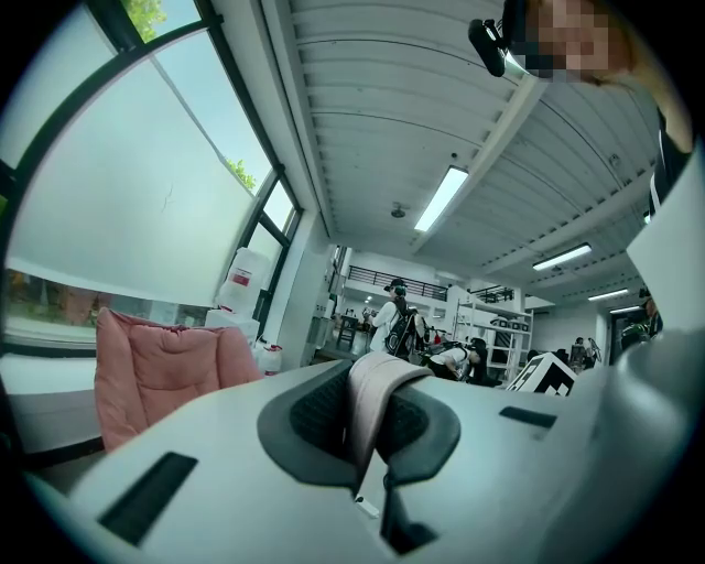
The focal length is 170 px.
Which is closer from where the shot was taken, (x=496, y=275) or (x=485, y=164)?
(x=485, y=164)

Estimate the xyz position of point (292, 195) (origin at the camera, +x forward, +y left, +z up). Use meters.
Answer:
(2.365, 0.918, 1.333)

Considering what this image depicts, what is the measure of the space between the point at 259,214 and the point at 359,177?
1446 millimetres

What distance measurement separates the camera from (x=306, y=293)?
7.950 ft

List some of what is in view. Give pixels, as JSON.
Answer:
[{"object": "strap", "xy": [375, 387]}]

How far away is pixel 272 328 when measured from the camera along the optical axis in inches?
91.09

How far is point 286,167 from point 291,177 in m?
0.186

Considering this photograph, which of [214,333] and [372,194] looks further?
[372,194]

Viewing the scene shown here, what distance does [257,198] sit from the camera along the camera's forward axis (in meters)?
1.632

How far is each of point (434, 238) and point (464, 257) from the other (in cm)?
110.3

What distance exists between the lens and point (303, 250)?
257.3 cm

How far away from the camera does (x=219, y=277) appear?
4.663 ft

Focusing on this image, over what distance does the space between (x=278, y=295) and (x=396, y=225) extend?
2492 mm

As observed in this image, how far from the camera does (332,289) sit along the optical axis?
3303mm

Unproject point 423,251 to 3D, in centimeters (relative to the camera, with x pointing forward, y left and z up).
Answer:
(375.4, -171.0, 69.2)

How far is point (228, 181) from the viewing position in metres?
1.185

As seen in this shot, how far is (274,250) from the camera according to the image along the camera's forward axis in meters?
2.313

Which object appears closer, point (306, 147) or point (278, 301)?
point (306, 147)
